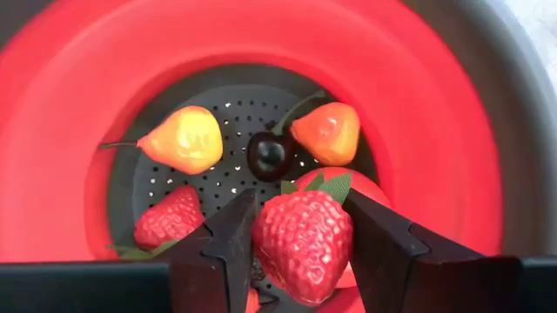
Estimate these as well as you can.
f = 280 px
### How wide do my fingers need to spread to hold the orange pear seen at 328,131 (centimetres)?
2.8

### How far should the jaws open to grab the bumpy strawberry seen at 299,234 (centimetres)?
3.0

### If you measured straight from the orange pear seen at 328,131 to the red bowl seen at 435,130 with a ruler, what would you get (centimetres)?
4.3

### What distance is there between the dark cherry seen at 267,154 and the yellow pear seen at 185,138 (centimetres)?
3.8

